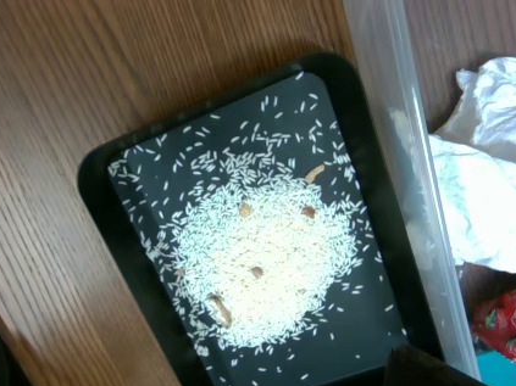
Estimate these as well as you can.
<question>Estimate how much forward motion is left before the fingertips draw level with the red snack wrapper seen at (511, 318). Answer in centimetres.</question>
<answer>15.0 cm</answer>
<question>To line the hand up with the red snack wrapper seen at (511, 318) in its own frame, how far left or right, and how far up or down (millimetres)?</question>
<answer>Right by 223 mm, down by 117 mm</answer>
